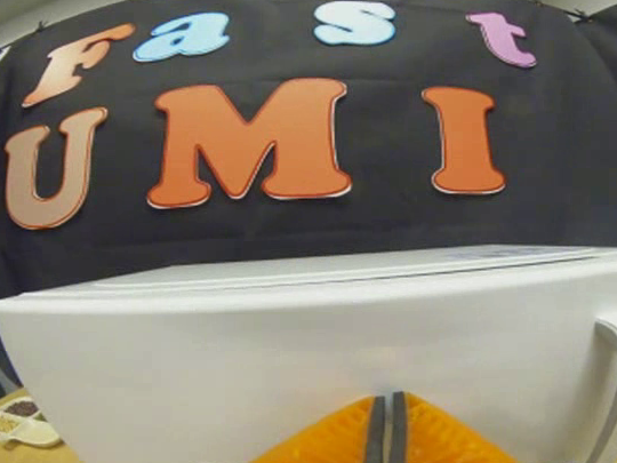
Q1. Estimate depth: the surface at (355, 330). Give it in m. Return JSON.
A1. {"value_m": 0.130}

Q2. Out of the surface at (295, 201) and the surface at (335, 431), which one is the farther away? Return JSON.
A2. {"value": "surface at (295, 201)"}

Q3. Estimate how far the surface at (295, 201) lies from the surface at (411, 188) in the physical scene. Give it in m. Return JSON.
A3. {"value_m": 0.217}

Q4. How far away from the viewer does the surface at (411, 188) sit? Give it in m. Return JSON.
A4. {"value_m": 0.655}

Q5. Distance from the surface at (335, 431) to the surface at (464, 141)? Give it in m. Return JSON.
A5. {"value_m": 0.687}

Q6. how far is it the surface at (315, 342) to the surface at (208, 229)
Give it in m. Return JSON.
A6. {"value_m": 0.552}

